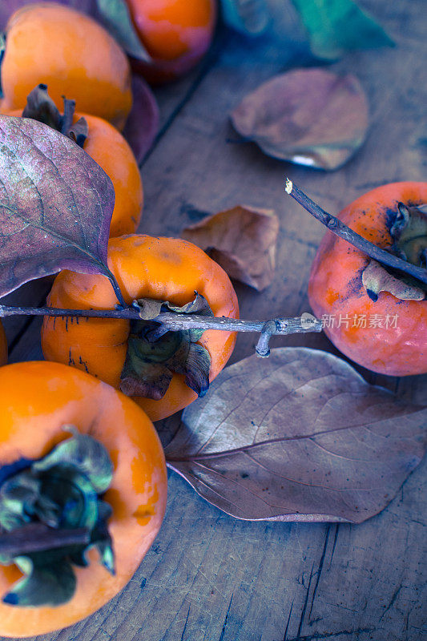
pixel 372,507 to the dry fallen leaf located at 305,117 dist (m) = 0.190
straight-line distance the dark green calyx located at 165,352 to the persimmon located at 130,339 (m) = 0.013
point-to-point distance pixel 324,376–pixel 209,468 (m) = 0.061
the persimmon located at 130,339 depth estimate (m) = 0.255
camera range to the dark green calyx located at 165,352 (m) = 0.257
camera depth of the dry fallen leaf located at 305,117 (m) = 0.355
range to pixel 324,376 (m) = 0.294
